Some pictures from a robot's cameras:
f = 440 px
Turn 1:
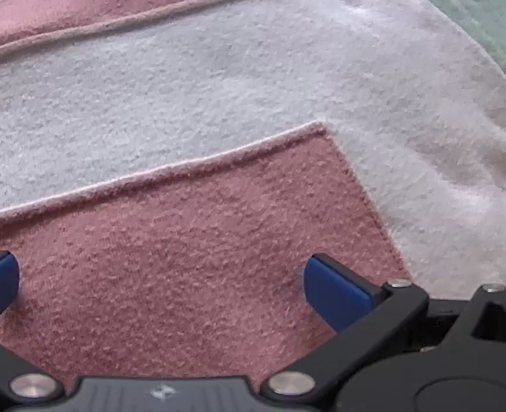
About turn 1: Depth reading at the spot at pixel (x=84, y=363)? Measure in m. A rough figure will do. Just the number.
0.13
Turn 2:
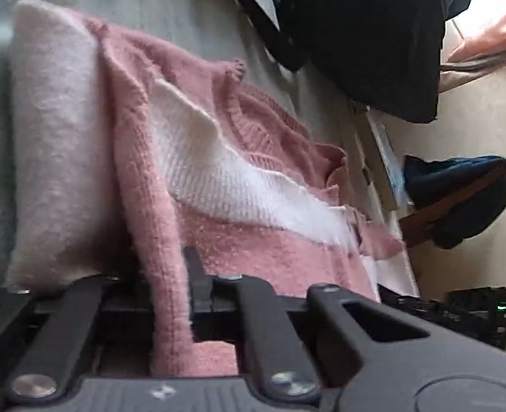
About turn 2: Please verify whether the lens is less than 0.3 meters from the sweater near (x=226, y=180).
yep
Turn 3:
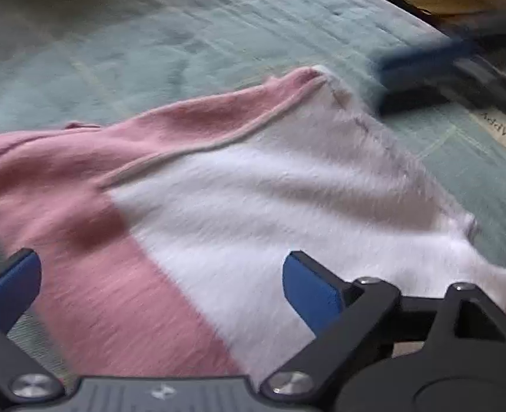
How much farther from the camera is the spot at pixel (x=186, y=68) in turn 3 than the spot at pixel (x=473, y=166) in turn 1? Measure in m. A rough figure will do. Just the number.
0.18
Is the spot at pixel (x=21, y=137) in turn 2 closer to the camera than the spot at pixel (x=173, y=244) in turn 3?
yep
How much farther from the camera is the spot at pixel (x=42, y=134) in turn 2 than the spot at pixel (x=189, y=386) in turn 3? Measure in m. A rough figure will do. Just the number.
0.04
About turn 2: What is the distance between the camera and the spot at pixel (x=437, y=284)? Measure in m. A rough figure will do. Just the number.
1.80
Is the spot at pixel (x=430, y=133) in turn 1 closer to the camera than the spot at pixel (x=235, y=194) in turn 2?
nope
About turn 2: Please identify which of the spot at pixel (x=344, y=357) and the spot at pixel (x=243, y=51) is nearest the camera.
spot at pixel (x=344, y=357)
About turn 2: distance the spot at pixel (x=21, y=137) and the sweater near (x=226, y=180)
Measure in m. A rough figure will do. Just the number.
0.09
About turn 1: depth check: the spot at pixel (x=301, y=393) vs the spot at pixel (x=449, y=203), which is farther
spot at pixel (x=449, y=203)
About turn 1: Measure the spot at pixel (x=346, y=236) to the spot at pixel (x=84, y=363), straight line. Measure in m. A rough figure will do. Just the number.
0.11
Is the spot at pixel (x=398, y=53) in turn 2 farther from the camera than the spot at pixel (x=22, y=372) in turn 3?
yep
